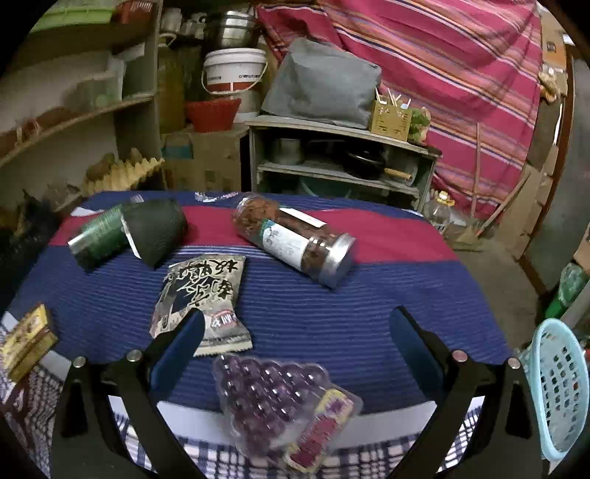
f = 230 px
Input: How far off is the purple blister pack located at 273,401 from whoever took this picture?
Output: 13.2 centimetres
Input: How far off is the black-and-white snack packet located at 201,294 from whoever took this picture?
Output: 19.3 centimetres
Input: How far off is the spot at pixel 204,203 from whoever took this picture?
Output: 33.4 centimetres
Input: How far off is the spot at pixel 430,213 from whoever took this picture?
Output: 105.9 centimetres
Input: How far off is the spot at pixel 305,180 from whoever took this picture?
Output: 100.9 centimetres
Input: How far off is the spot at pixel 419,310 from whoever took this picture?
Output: 20.8 centimetres
